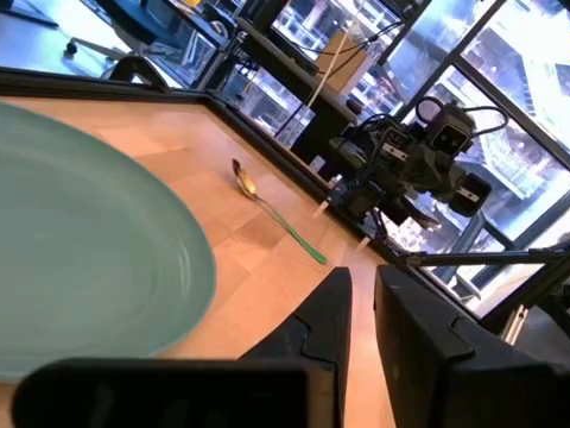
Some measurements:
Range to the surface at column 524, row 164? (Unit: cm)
316.7 cm from the camera.
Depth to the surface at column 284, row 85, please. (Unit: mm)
Roughly 1111 mm from the viewpoint.
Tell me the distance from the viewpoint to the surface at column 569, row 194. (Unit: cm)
306.1 cm, roughly.
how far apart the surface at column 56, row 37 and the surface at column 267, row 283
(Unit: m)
That's roughly 3.309 m.
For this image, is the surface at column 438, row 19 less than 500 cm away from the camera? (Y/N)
Y
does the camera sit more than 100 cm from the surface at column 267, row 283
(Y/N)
N
